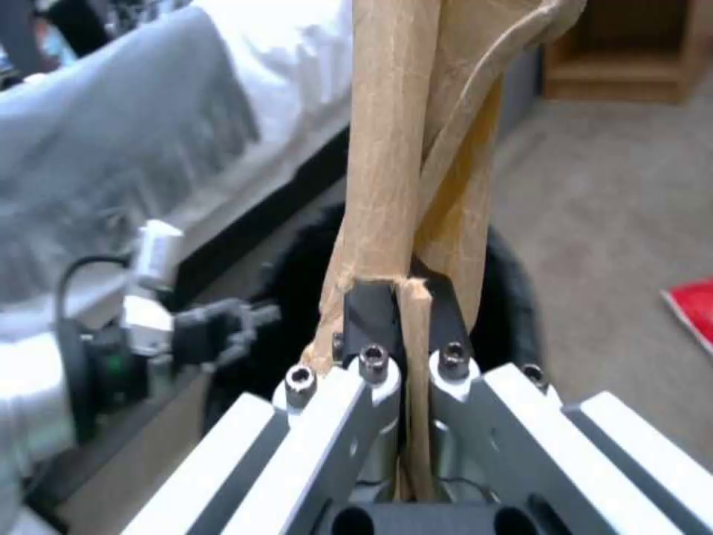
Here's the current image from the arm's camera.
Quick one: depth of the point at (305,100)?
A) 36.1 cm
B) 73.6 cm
B
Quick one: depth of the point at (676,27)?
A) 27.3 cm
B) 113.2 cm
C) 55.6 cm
B
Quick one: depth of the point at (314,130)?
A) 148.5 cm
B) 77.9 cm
B
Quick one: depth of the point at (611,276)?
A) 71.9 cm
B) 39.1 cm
A
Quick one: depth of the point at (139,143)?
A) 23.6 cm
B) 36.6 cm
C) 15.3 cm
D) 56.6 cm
D
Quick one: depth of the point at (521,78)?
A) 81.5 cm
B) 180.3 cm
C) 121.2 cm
C
